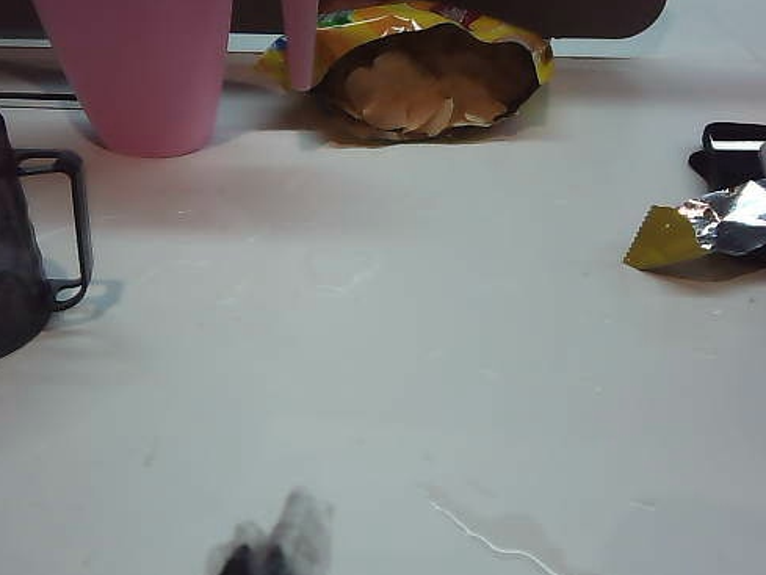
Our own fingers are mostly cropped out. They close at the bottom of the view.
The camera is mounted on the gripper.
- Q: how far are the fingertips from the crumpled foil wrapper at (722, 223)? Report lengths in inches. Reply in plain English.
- Straight-line range from the fingertips to the crumpled foil wrapper at (722, 223): 13.8 in.
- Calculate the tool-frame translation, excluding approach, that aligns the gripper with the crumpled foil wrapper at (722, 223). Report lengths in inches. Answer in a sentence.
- It's 8.2 in to the right and 3.3 in down in the gripper's frame.
